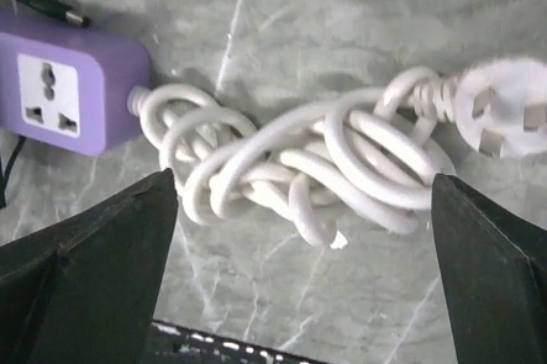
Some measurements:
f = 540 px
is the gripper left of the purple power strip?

no

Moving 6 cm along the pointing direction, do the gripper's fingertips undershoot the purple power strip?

yes

